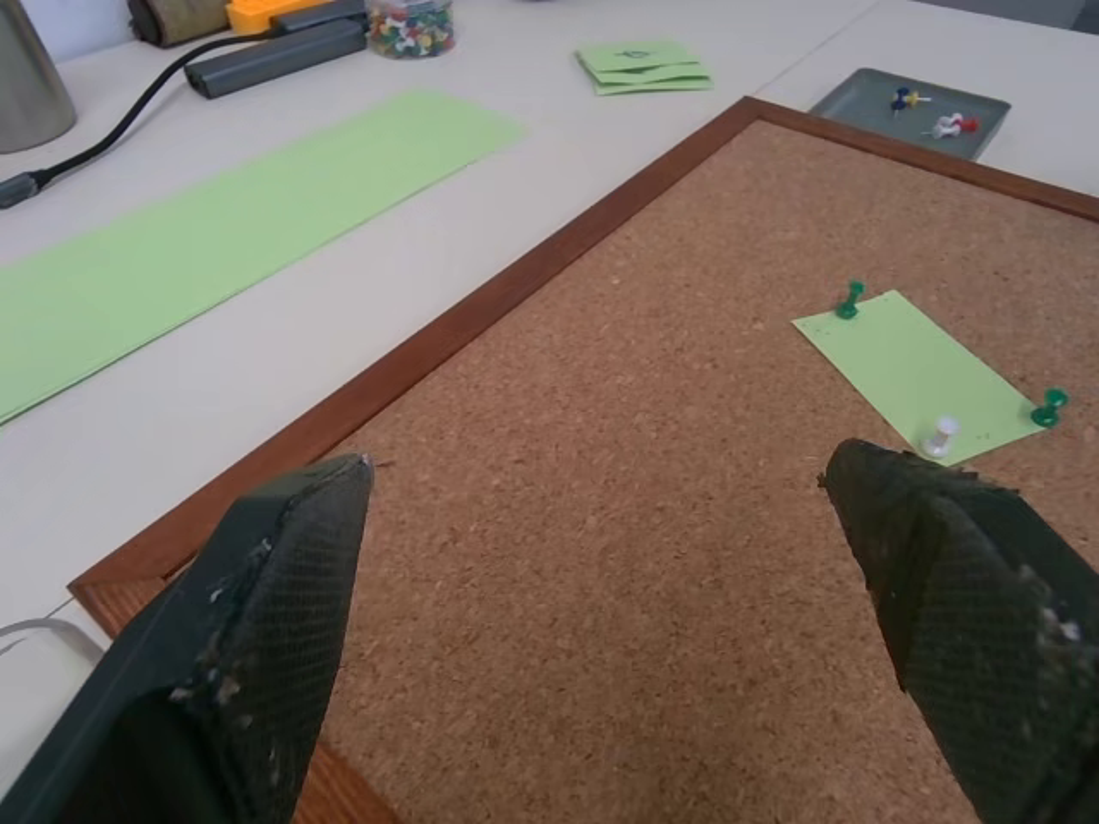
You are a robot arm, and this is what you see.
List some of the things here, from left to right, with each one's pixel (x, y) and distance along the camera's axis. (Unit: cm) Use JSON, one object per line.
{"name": "long green paper strip", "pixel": [71, 309], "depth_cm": 28.0}
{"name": "cork board", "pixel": [119, 586], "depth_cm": 17.9}
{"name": "cork board", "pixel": [607, 575], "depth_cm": 18.6}
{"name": "green paper note", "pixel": [631, 55], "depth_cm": 46.1}
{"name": "green paper note", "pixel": [686, 71], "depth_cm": 44.2}
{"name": "gray tray", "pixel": [862, 100], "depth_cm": 40.0}
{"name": "green paper note", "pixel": [914, 373], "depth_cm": 23.7}
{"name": "white push pin", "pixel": [936, 445], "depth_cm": 21.1}
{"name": "green push pin", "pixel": [1048, 414], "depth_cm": 21.9}

